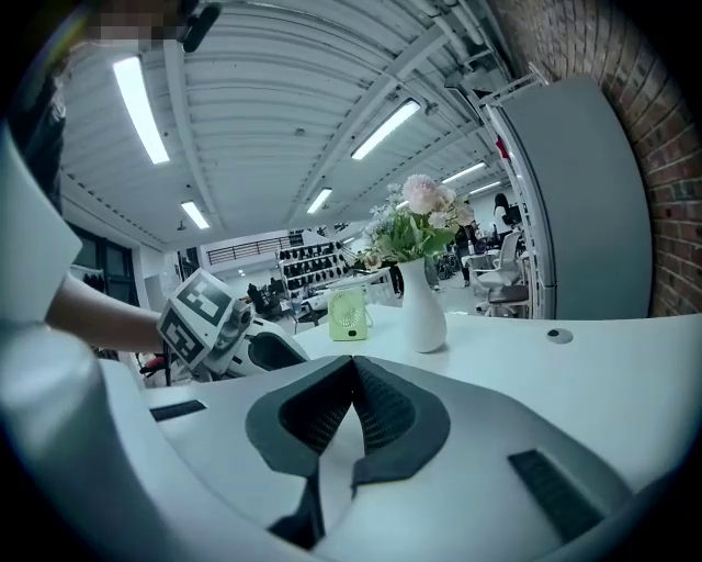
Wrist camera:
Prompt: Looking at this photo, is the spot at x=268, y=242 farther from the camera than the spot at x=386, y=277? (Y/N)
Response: Y.

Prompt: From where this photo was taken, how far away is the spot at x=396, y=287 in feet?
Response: 10.8

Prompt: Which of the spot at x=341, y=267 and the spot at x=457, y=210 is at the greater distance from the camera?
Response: spot at x=341, y=267

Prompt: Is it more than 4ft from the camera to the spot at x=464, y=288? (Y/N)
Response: Y.

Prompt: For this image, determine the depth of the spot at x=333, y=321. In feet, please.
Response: 1.7

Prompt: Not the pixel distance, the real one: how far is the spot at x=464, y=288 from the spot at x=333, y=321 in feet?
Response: 10.3

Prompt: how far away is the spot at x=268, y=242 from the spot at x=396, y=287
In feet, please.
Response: 11.6

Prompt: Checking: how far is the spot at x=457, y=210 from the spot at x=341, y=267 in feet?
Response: 17.0

